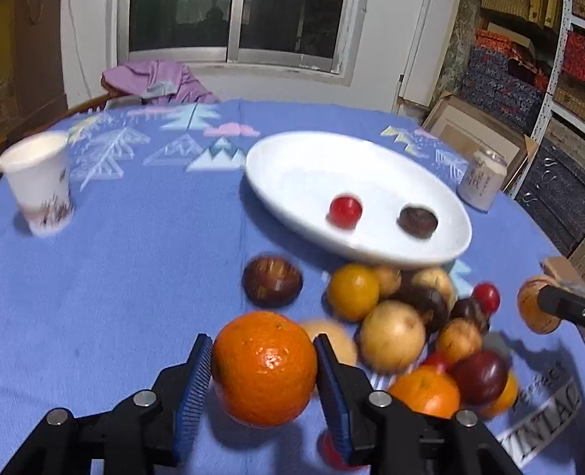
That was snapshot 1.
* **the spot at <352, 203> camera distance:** 26.9 cm.
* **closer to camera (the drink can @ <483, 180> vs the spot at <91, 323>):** The spot at <91, 323>.
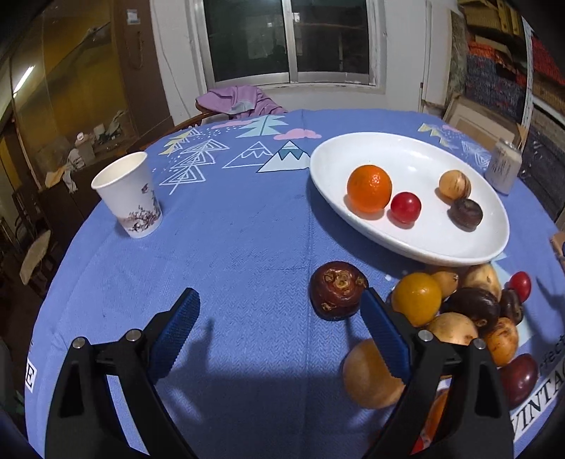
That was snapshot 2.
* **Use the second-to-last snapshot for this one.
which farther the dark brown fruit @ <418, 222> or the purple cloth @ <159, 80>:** The purple cloth.
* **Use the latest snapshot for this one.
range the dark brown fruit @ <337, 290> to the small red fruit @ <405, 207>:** 10.3 cm.
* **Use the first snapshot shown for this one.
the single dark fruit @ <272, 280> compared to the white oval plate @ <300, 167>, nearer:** The single dark fruit.
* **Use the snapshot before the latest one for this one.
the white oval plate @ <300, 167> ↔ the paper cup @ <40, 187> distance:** 28.7 cm.
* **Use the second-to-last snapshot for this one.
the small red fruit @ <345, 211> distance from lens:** 26.7 cm.
